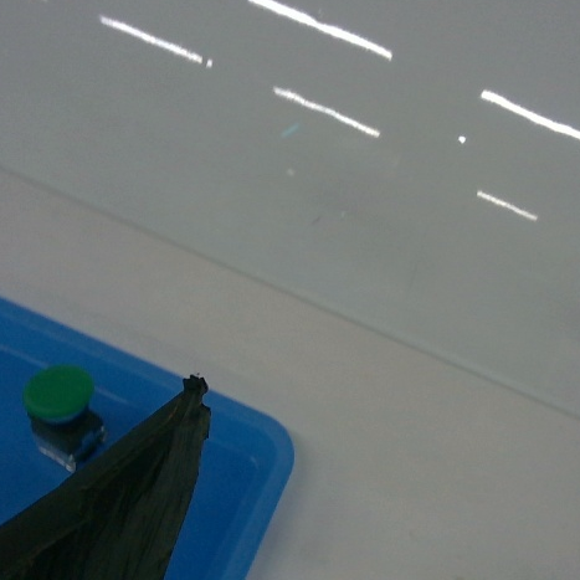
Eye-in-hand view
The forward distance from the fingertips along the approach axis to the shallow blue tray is 230 mm.
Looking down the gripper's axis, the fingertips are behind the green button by 147 mm.
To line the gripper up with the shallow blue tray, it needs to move 289 mm left.
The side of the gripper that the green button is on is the left.
